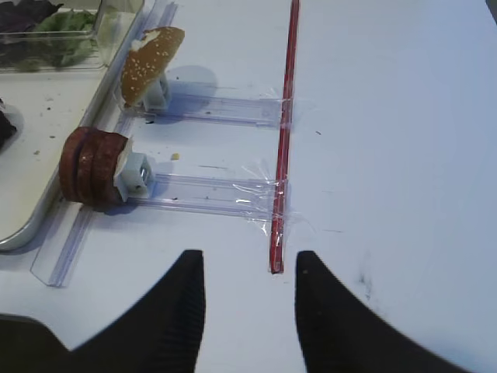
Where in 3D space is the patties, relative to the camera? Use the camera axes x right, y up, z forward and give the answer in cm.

(-12.2, 0.6, 29.3)

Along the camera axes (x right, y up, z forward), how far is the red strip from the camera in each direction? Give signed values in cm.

(3.3, 3.4, 38.1)

